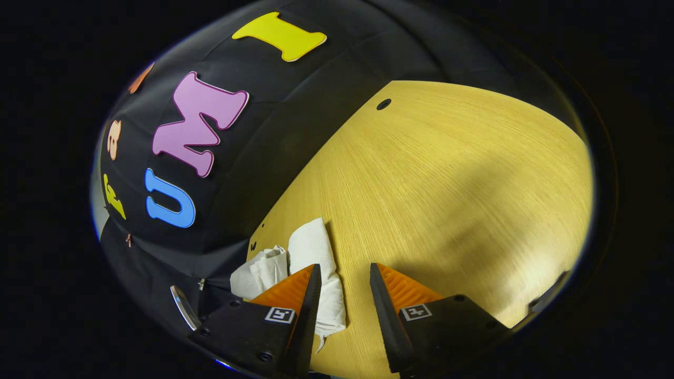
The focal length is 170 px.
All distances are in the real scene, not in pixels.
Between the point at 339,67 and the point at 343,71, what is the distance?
22mm

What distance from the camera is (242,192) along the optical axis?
1.978 ft

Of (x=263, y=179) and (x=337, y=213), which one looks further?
(x=263, y=179)

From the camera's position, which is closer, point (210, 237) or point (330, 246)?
point (330, 246)

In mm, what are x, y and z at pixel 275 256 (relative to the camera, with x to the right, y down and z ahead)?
(-126, 143, 301)

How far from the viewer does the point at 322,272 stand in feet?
0.812

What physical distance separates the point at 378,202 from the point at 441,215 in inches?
4.44

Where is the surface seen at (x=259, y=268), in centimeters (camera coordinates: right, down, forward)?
(-16.0, 17.2, 28.6)

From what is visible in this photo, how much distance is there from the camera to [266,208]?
27.91 inches

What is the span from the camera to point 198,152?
0.410m

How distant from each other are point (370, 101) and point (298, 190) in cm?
44.7

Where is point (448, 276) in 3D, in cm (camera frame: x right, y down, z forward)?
(11.8, 10.0, 13.1)

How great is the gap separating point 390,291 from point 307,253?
22.4 cm

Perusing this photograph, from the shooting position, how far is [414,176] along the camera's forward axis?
0.237m

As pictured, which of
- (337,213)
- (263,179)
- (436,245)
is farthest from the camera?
(263,179)

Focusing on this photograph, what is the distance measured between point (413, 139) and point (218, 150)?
572mm

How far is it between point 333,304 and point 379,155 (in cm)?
31.9

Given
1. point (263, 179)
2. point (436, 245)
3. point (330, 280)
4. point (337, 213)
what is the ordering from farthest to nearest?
point (263, 179) > point (337, 213) > point (330, 280) > point (436, 245)

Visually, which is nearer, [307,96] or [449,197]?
[449,197]

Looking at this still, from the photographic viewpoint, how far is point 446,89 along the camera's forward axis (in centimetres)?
24.9

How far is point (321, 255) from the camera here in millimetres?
271

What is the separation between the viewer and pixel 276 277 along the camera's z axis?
282 millimetres

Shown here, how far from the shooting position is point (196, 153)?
16.12 inches
